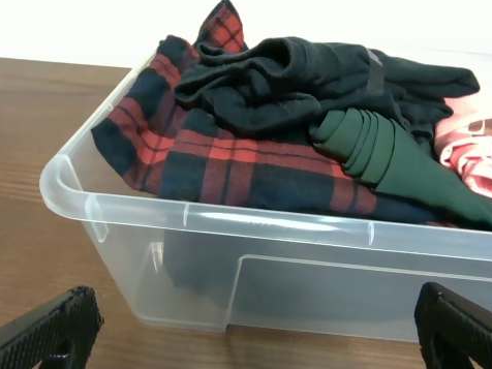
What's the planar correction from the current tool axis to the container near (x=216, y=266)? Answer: 1.7 centimetres to the left and 4.9 centimetres down
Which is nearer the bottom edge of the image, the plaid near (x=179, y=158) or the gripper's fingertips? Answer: the gripper's fingertips
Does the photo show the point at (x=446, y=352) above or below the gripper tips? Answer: below
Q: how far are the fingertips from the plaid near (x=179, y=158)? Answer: about 12.4 centimetres
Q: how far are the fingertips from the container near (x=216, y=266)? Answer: about 9.1 centimetres
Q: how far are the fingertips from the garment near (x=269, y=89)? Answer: about 14.3 centimetres
